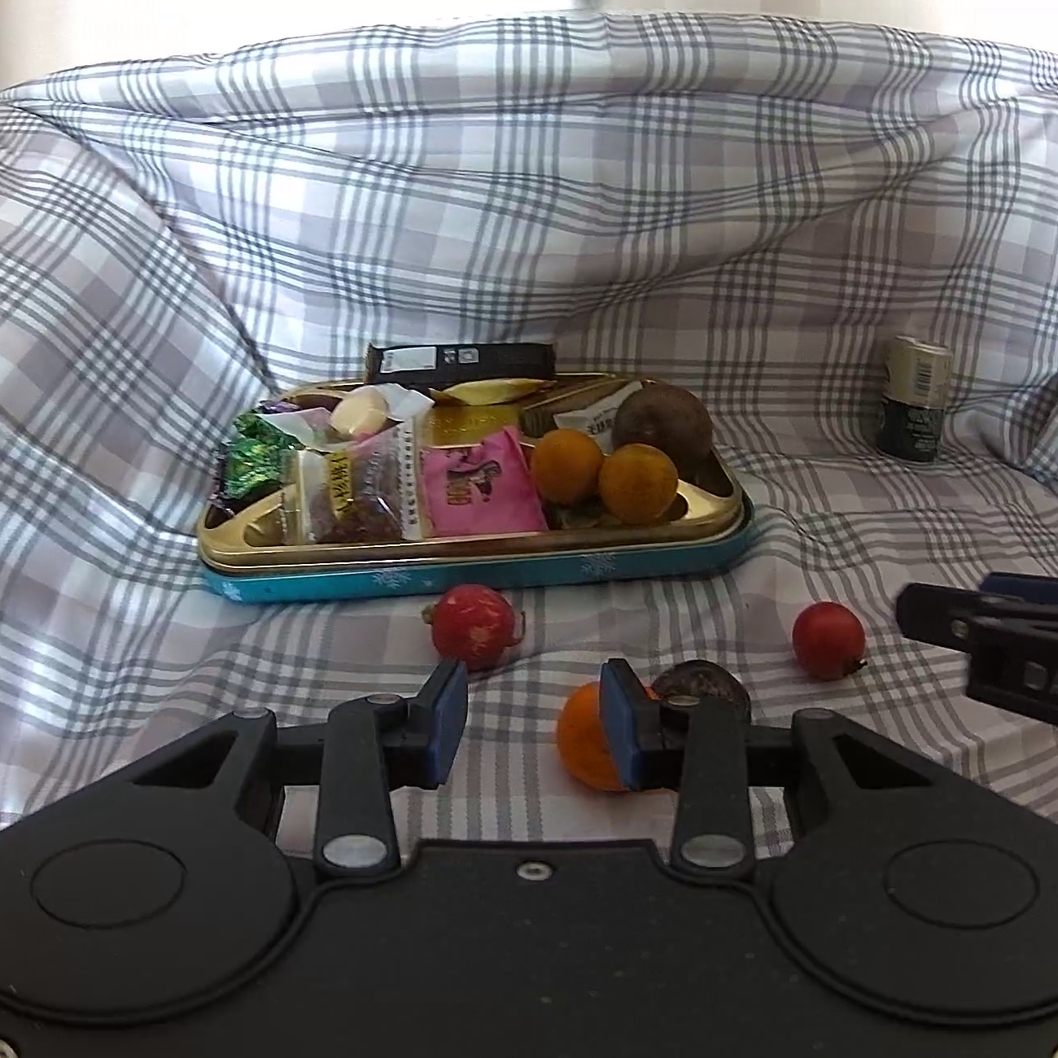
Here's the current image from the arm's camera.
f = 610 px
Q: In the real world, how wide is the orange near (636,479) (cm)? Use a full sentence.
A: The breadth of the orange near (636,479) is about 3.8 centimetres.
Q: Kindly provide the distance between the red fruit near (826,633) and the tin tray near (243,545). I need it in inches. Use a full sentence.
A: The red fruit near (826,633) and the tin tray near (243,545) sit about 10.9 inches from each other.
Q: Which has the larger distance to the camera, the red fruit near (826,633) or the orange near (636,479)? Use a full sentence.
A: Of the red fruit near (826,633) and the orange near (636,479), the one with the larger depth is the orange.
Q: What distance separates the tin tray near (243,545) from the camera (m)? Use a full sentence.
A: The tin tray near (243,545) appears at a camera distance of 0.280 metres.
